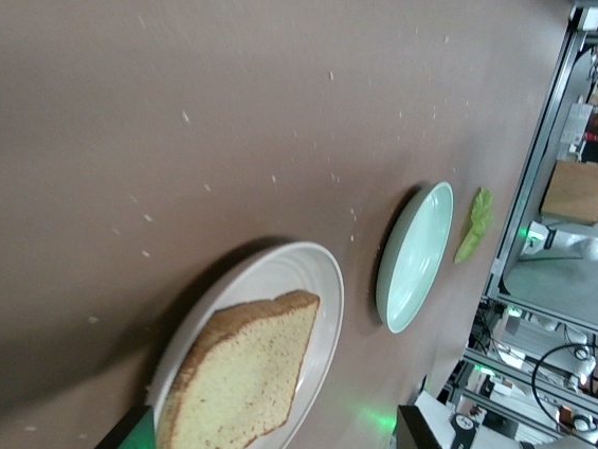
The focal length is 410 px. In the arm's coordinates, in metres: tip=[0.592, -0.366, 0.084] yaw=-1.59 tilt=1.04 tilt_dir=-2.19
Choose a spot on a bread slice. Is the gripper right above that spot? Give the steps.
Bread slice: pixel (232, 391)
Where the gripper would land: (136, 324)
Offset right in the picture ≈ 0.036 m
Offset up in the picture ≈ -0.076 m
Picture right, in the arm's axes = (cos(yaw), sin(yaw)) = (cos(-1.59), sin(-1.59)) = (-0.019, -1.000)
Picture up, in the arm's axes = (-sin(yaw), cos(yaw)) = (1.000, -0.019)
Move = offset right × picture right + offset up × picture up = 0.036 × (-0.019, -1.000) + (-0.076) × (1.000, -0.019) = (-0.077, -0.035) m
New position = tip + move = (0.592, -0.366) + (-0.077, -0.035) = (0.515, -0.401) m
Length of the move = √((-0.077)² + (-0.035)²) = 0.085 m
Lined up (within 0.02 m)? 0.085 ≥ 0.02, so no
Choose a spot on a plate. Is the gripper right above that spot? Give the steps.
Plate: pixel (418, 238)
Where the gripper would land: (136, 324)
Offset right in the picture ≈ 0.393 m
Offset up in the picture ≈ -0.144 m, after correcting for the viewing angle (in raw pixels, the point is above the landing spot)
Picture right, in the arm's axes = (cos(yaw), sin(yaw)) = (cos(-1.59), sin(-1.59)) = (-0.019, -1.000)
Picture up, in the arm's axes = (-sin(yaw), cos(yaw)) = (1.000, -0.019)
Move = offset right × picture right + offset up × picture up = 0.393 × (-0.019, -1.000) + (-0.144) × (1.000, -0.019) = (-0.151, -0.390) m
New position = tip + move = (0.592, -0.366) + (-0.151, -0.390) = (0.441, -0.756) m
Length of the move = √((-0.151)² + (-0.390)²) = 0.418 m
Lined up (within 0.02 m)? 0.418 ≥ 0.02, so no
